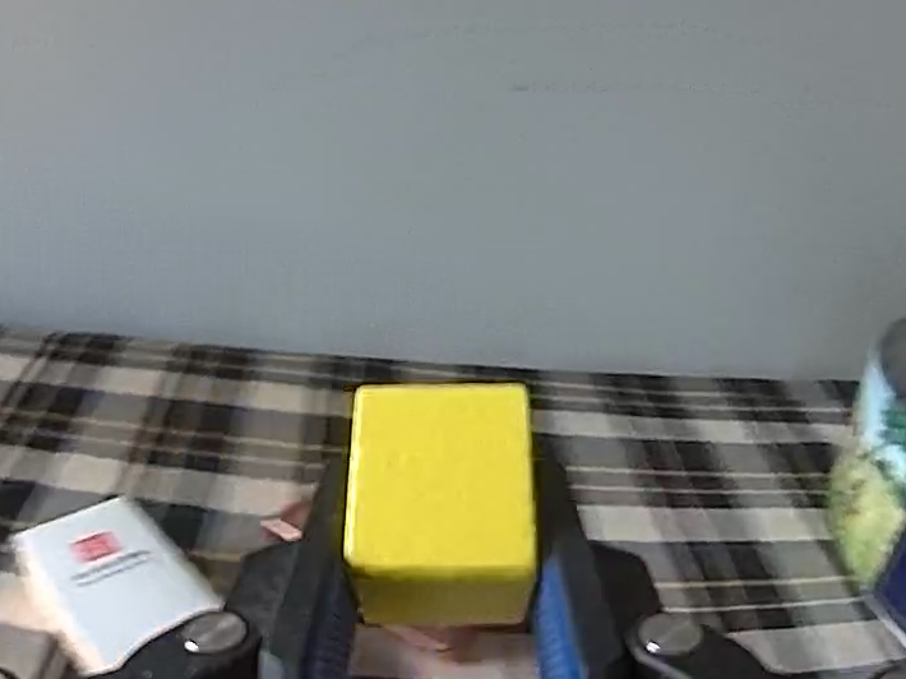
What's the 3D distance the yellow foam block at (440, 504) to the red logo at (95, 548)?
A: 313 mm
B: 155 mm
-> B
how wide is the yellow foam block, more than 11 mm?
A: Yes
B: No
-> A
